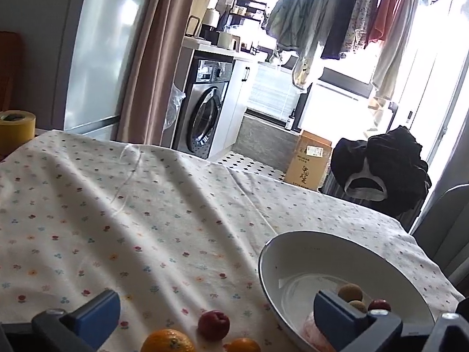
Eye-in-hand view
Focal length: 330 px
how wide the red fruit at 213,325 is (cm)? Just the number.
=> 2.5
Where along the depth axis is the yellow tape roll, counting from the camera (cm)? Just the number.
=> 40.8
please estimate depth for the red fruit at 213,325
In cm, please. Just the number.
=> 24.8
